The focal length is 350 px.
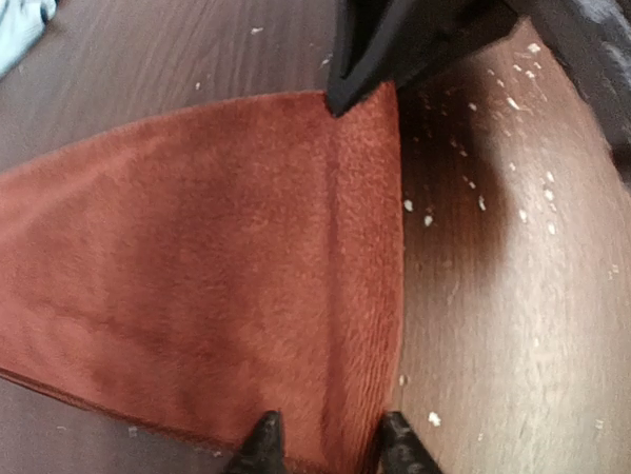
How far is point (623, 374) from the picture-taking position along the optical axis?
9.9 cm

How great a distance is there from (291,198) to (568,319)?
0.124m

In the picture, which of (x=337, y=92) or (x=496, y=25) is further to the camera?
(x=337, y=92)

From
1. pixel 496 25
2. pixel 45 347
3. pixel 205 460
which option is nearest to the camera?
pixel 496 25

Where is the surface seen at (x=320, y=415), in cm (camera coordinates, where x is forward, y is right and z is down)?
(12.1, 0.2, 6.6)

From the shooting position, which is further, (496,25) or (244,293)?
(244,293)

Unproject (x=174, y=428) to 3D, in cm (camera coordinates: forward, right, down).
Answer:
(12.8, -6.1, 8.1)

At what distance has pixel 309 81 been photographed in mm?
166

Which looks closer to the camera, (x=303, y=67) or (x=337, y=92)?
(x=337, y=92)

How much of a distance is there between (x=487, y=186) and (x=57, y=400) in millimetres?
239

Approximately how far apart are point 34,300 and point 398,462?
198 millimetres

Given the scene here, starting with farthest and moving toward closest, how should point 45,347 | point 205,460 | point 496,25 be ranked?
point 45,347 > point 205,460 > point 496,25

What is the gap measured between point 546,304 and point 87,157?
0.244 meters

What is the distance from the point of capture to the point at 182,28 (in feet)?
0.672

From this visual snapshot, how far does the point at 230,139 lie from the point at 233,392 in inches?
4.41

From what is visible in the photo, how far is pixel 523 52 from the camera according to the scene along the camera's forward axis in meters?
0.149

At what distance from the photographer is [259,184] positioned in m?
0.152

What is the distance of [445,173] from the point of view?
0.139 meters

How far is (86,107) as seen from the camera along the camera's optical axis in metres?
0.203

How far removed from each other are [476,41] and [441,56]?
0.015 m

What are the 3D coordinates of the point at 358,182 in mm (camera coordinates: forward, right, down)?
(142, 18, -22)

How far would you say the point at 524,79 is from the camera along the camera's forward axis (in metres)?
0.144

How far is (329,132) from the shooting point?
15.4 cm
